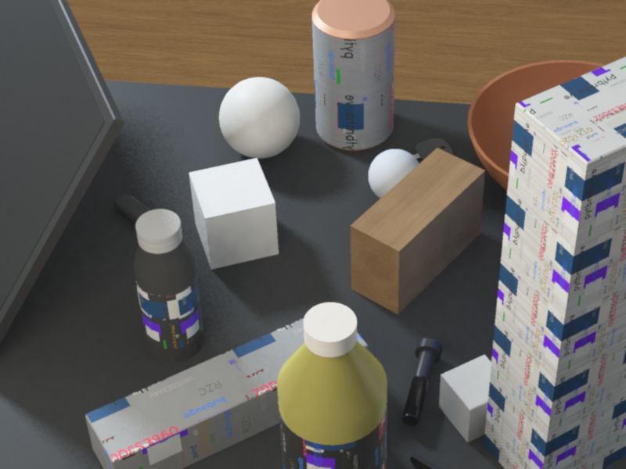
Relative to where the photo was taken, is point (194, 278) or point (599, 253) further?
point (194, 278)

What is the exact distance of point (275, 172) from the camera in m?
1.116

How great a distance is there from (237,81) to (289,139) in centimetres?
154.1

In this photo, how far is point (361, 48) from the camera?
105.5 cm

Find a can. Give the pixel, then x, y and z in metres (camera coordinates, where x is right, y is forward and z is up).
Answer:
(354, 72), at (0.033, 1.070, 0.129)

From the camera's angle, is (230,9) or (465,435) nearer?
(465,435)

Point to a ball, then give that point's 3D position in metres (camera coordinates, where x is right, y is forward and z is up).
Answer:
(259, 117), at (-0.043, 1.082, 0.094)

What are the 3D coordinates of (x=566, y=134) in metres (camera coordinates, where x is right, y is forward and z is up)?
(0.129, 0.685, 0.051)

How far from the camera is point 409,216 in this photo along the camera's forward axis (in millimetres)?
977

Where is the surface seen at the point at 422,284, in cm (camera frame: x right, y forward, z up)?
(8.2, 100.8, -3.8)

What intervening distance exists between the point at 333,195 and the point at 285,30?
5.559 ft

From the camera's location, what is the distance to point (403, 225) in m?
0.970

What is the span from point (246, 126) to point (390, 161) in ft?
0.400

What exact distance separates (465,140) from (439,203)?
16.7 centimetres

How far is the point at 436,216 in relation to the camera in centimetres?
97.6

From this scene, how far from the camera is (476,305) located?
3.283 feet

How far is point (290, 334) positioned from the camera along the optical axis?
93.2cm

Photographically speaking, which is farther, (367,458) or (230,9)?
(230,9)

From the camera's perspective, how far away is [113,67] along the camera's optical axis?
8.753 feet
